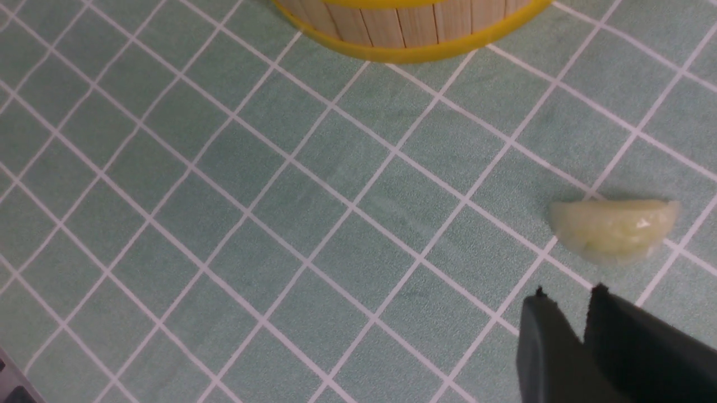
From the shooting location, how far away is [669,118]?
26.5 cm

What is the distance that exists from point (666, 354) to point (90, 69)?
0.38 meters

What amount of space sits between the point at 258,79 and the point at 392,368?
19.1 centimetres

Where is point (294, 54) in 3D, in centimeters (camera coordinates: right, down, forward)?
(-4.6, -9.8, 31.8)

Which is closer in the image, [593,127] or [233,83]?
[593,127]

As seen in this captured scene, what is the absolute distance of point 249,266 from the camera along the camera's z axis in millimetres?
294

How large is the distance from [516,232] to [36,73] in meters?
0.34

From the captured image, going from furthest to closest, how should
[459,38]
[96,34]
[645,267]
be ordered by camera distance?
[96,34] > [459,38] > [645,267]

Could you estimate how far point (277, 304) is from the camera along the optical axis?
0.937 ft

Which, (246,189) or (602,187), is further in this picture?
(246,189)

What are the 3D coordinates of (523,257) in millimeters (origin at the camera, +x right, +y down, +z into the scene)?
(80, 24, 264)

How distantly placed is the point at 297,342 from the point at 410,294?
6.7cm

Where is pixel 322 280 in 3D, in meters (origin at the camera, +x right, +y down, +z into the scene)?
(-0.026, 0.039, 0.283)

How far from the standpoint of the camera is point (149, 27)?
0.34 meters

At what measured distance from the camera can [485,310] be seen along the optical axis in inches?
10.33

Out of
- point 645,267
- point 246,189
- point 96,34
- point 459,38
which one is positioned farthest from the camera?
point 96,34

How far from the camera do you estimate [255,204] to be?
301 millimetres

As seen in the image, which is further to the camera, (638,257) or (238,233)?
(238,233)

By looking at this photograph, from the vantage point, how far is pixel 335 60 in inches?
12.24

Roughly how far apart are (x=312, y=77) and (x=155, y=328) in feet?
0.58

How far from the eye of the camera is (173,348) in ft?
0.96

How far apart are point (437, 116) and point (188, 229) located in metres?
0.16

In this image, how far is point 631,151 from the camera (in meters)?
0.27
